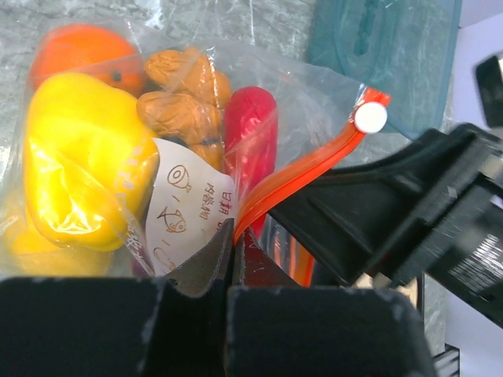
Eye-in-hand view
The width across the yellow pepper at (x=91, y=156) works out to 2.8 in.
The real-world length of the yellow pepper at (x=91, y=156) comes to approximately 4.2 in.
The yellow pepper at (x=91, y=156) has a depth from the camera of 6.7 in.
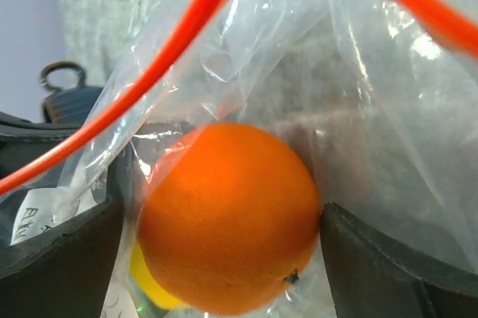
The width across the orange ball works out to 2.5 in.
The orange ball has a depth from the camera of 5.1 in.
